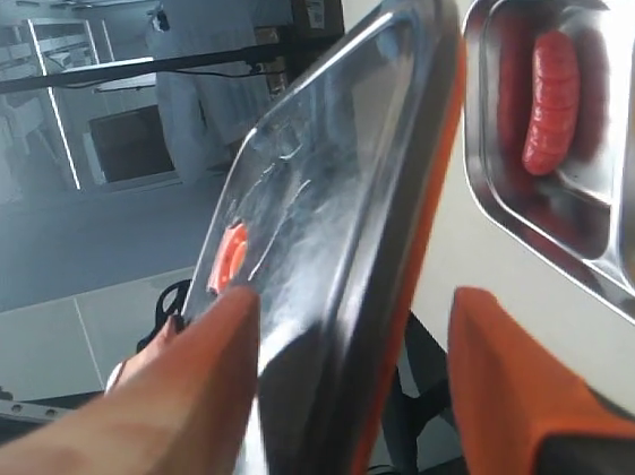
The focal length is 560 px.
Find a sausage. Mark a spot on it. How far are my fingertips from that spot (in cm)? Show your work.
Where the fingertips would meet: at (357, 328), depth ≈ 12.0 cm
Sausage: at (551, 124), depth ≈ 36.8 cm
Ahead = object depth - fingertip depth = 36.8 - 12.0 = 24.8 cm
Right of the fingertips ≈ 12.6 cm
Down from the fingertips ≈ -6.8 cm
Total distance = √(ahead² + right² + down²) = √(24.8² + 12.6² + (-6.8)²) = 28.6 cm
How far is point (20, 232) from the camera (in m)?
2.283
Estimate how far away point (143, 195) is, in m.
2.502
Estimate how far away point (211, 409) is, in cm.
8.3
